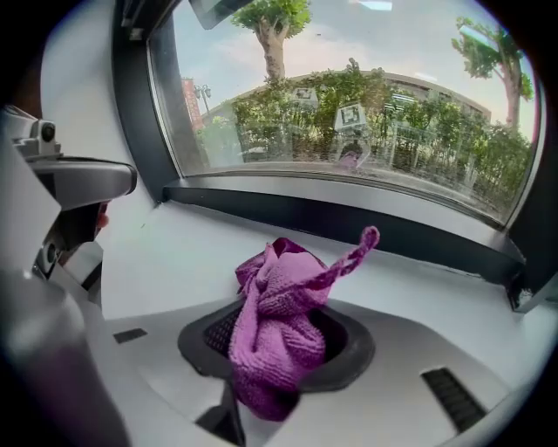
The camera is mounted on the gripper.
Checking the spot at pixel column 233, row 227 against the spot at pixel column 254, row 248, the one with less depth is the spot at pixel column 254, row 248.
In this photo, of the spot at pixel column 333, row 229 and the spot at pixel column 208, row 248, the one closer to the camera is the spot at pixel column 333, row 229.
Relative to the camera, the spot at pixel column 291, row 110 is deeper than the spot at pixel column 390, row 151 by 3.2 centimetres.
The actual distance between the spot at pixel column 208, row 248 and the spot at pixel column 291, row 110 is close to 24.9 centimetres.
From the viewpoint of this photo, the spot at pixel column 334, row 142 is 17.1 centimetres away.
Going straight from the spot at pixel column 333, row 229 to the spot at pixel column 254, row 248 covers 10.2 centimetres.
